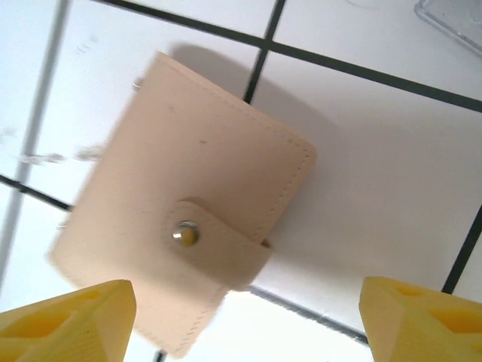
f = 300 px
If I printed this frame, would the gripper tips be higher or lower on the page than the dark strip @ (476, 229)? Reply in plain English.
In the frame, the gripper tips appear lower than the dark strip @ (476, 229).
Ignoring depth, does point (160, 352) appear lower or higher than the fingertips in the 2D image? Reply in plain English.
In the 2D image, point (160, 352) appears lower than the fingertips.
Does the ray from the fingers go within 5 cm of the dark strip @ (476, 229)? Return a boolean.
False
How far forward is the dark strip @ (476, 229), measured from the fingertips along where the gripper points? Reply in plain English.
Roughly 2.3 cm.
